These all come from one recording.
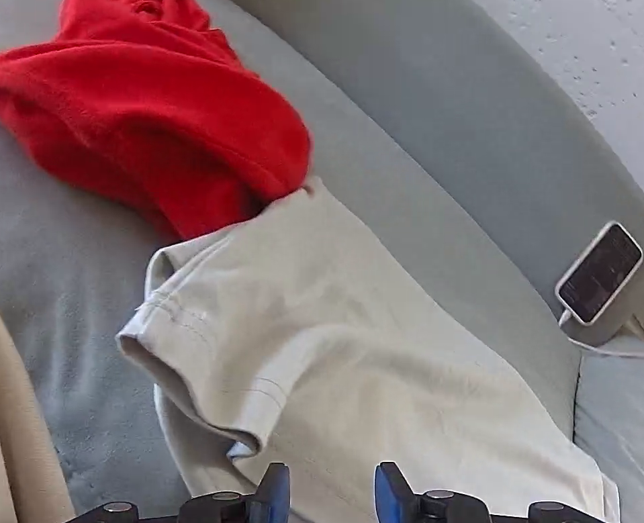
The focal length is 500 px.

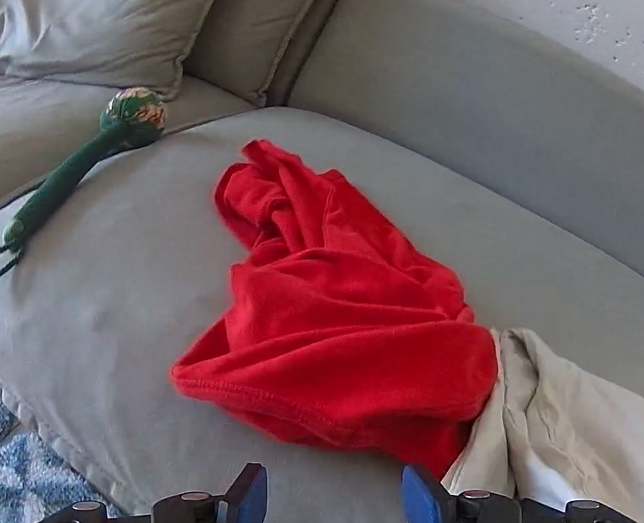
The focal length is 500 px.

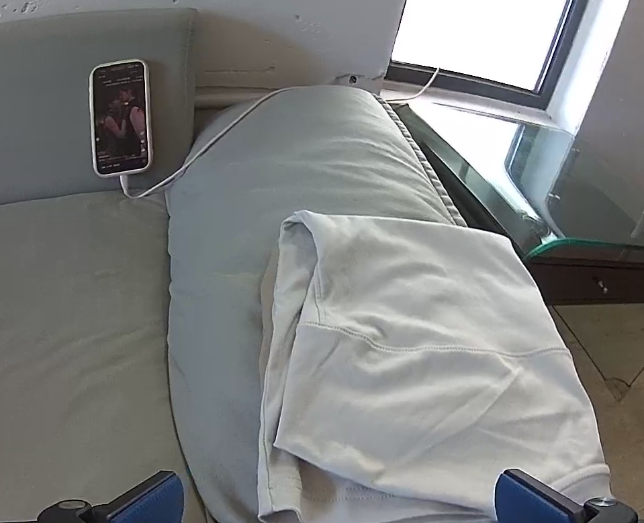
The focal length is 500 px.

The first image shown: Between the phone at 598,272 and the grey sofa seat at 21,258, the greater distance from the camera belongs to the phone.
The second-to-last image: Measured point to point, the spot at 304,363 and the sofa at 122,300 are 16.1 cm apart.
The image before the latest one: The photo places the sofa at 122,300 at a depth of 32.3 cm.
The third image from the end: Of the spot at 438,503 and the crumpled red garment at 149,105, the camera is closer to the spot at 438,503.
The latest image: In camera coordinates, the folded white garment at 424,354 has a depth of 32.3 cm.
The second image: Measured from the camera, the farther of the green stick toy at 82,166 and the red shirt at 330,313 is the green stick toy.
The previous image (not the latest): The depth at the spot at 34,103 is 61.4 cm.
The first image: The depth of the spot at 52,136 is 18.2 cm.
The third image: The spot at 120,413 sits 35.1 cm from the camera.
